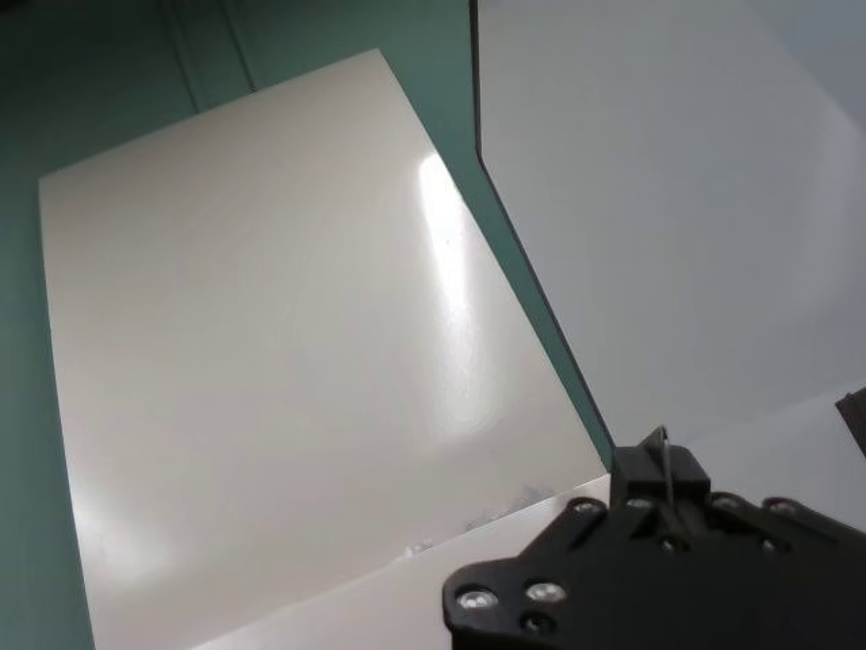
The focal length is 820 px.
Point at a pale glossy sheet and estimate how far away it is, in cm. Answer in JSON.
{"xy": [307, 385], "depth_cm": 145.4}
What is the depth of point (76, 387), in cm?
152.9
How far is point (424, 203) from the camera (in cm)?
166.6
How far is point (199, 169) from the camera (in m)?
1.810
